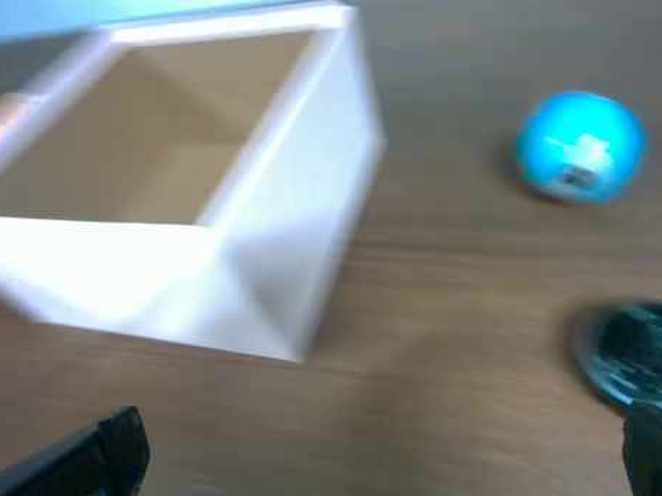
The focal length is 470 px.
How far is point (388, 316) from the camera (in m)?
0.26
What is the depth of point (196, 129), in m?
0.39
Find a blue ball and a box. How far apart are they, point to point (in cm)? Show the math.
Blue ball: at (582, 137), depth ≈ 24.5 cm
Box: at (172, 176), depth ≈ 38.5 cm
Gap in the image plane ≈ 27.4 cm
Depth gap = 38.5 − 24.5 = 14.0 cm
Total distance = √(gap in the image plane² + depth gap²) = √(27.4² + 14.0²) = 30.8 cm
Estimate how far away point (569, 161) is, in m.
0.25
